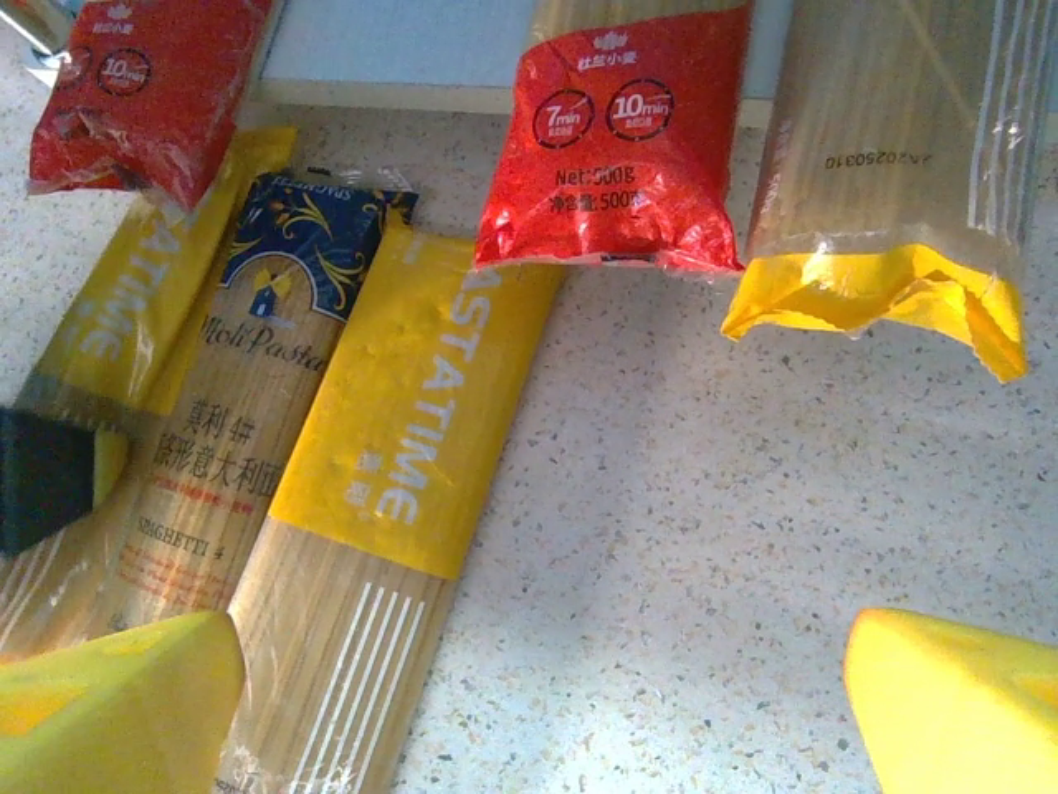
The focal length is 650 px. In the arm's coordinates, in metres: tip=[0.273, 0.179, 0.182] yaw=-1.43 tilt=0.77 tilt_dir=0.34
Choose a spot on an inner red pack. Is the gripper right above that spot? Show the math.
Inner red pack: at (612, 174)
Where the gripper would land: (624, 615)
Error right in the picture ≈ 0.009 m
Error up in the picture ≈ 0.129 m
Picture right, in the arm's axes = (cos(yaw), sin(yaw)) = (cos(-1.43), sin(-1.43)) = (0.140, -0.990)
Picture up, in the arm's axes = (-sin(yaw), cos(yaw)) = (0.990, 0.140)
Move = error right × picture right + error up × picture up = 0.009 × (0.140, -0.990) + 0.129 × (0.990, 0.140) = (0.129, 0.009) m
Target = tip + move = (0.273, 0.179) + (0.129, 0.009) = (0.402, 0.188) m
Length of the move = √(0.129² + 0.009²) = 0.129 m
Lined up (within 0.02 m)? 0.129 ≥ 0.02, so no
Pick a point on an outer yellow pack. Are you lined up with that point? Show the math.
Outer yellow pack: at (96, 371)
Where the gripper would land: (624, 615)
Error right in the picture ≈ -0.231 m
Error up in the picture ≈ 0.108 m
Picture right, in the arm's axes = (cos(yaw), sin(yaw)) = (cos(-1.43), sin(-1.43)) = (0.140, -0.990)
Picture up, in the arm's axes = (-sin(yaw), cos(yaw)) = (0.990, 0.140)
Move = error right × picture right + error up × picture up = -0.231 × (0.140, -0.990) + 0.108 × (0.990, 0.140) = (0.075, 0.244) m
Target = tip + move = (0.273, 0.179) + (0.075, 0.244) = (0.348, 0.423) m
Length of the move = √(0.075² + 0.244²) = 0.255 m
Lined up (within 0.02 m)? 0.255 ≥ 0.02, so no
